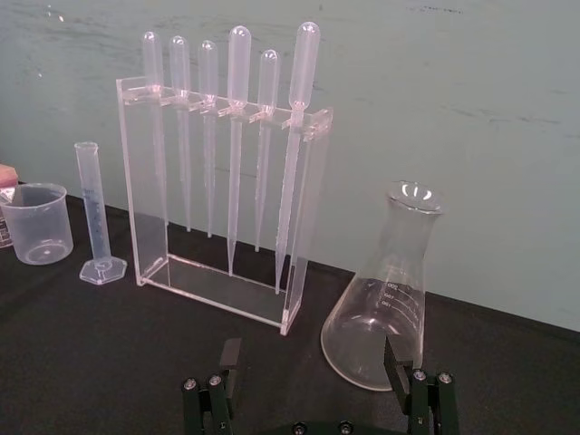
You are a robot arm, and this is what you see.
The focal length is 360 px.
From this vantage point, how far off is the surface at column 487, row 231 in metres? Approx. 0.591 m.
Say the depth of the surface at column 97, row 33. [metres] Approx. 0.647 m.
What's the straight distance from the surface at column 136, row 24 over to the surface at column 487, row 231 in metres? Approx. 0.699 m.
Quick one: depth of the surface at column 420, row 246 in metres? Approx. 0.239 m.
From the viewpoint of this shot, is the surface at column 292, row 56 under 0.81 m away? Yes.
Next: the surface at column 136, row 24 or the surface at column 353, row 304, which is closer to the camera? The surface at column 353, row 304.
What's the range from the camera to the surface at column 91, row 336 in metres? Approx. 0.286 m.
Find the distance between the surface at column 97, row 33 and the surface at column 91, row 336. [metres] Approx. 0.602 m.
